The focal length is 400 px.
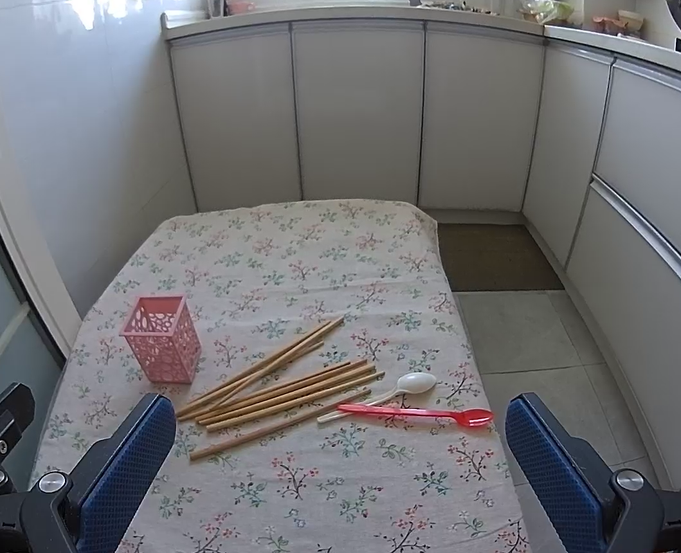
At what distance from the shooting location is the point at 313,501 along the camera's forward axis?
370 mm

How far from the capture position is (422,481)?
0.385m

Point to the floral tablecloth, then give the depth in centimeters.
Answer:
(330, 506), 36.7 centimeters

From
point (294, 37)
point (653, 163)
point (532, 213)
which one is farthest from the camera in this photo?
point (532, 213)

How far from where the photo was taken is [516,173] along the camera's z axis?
1277 millimetres

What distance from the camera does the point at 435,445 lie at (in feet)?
1.381

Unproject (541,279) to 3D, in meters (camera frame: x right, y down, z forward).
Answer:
(0.655, 0.007, 1.173)

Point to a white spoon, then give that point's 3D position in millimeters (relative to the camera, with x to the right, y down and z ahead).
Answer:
(407, 387), at (84, 140, 480)

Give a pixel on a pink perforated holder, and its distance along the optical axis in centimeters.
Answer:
(161, 340), 44.6 centimeters

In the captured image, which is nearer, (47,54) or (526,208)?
(47,54)

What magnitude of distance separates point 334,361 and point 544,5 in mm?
1431

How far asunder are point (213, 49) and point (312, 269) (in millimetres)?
856

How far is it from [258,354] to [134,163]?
72.9 cm

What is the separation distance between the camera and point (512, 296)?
111.2cm

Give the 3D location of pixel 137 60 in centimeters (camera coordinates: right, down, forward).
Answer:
(-56.5, -60.4, 87.1)

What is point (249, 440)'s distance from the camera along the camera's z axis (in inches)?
16.95

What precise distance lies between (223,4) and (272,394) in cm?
147.4

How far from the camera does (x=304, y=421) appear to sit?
45.6 centimetres

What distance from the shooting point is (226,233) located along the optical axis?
80.7 cm
